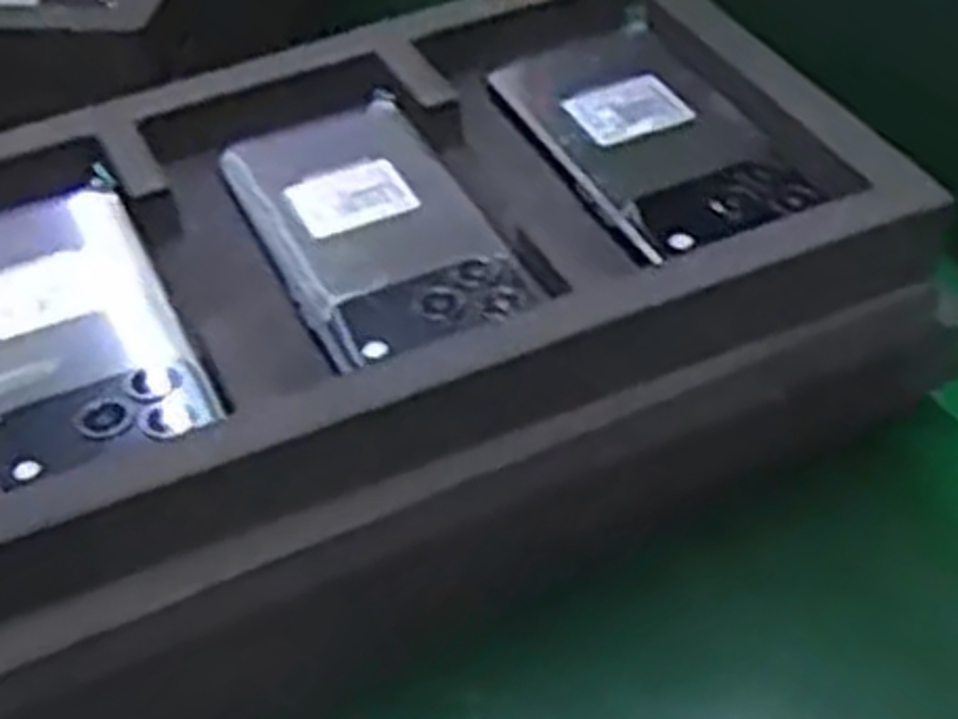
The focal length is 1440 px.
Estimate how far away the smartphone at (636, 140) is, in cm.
54.8
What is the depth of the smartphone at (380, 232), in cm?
52.5
